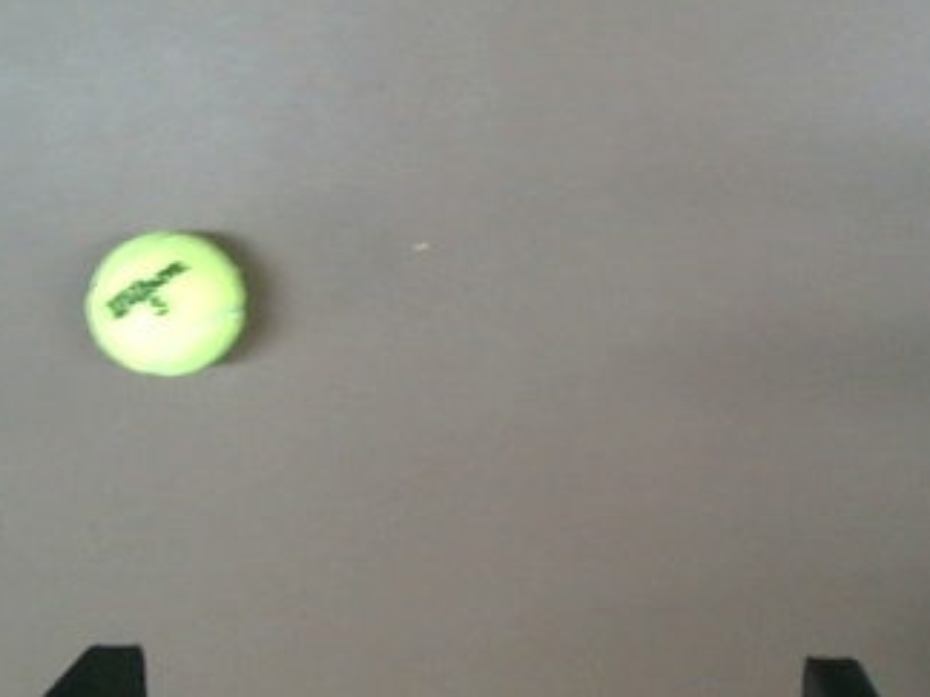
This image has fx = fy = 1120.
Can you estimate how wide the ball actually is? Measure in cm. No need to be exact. 7 cm
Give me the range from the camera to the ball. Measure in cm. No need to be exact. 50 cm
